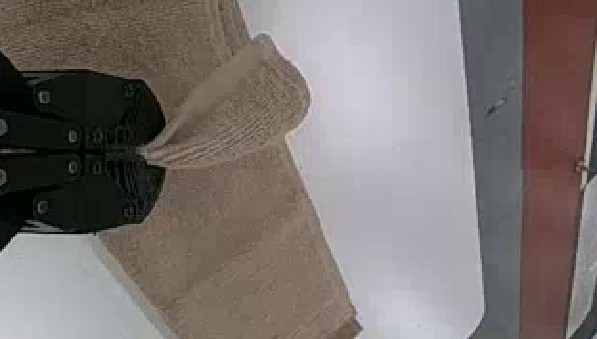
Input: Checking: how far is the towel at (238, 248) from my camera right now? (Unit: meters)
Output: 0.371
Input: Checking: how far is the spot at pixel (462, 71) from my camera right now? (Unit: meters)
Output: 0.487
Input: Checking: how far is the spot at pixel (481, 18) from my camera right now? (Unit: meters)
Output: 1.795
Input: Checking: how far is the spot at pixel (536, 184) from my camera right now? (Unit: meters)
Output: 2.654
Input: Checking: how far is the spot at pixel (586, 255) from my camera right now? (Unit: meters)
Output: 3.730
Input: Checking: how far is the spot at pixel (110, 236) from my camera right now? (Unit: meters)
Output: 0.298
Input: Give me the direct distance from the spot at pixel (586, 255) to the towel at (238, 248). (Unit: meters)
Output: 4.362
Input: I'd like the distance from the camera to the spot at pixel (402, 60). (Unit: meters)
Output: 0.423
